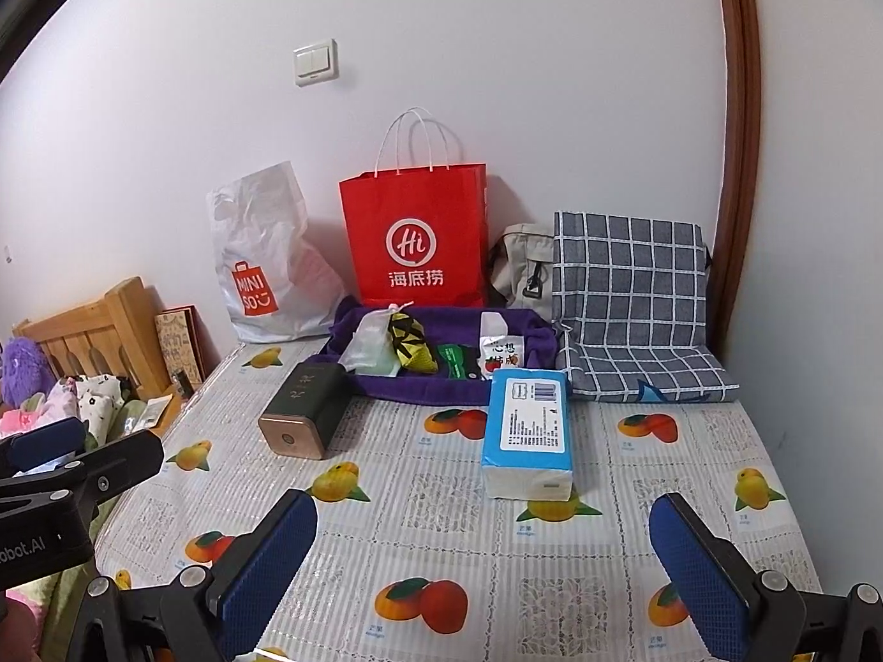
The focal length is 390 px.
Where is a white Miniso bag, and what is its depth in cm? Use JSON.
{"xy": [282, 293], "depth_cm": 59.0}
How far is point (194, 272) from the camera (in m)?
0.78
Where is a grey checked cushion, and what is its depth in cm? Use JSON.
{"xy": [630, 279], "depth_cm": 57.7}
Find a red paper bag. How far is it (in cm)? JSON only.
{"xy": [417, 224], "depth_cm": 59.8}
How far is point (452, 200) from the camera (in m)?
0.57
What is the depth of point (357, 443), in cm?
47.6
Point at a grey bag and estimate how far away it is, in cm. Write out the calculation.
Pixel: (524, 253)
Endpoints: (520, 308), (522, 223)
Size in the image = √((522 − 520)² + (308 − 223)²) = 85 px
Physical size ≈ 14.4 cm
Distance = focal length × physical size ÷ size in the image = 390 × 14.4 ÷ 85 = 66.1 cm
